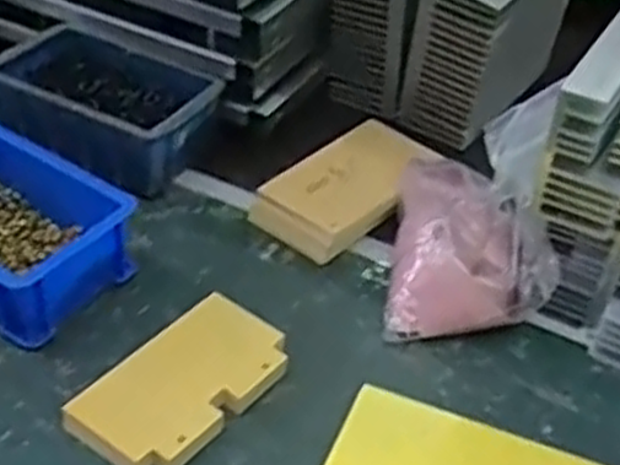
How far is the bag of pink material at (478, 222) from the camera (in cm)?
55.6
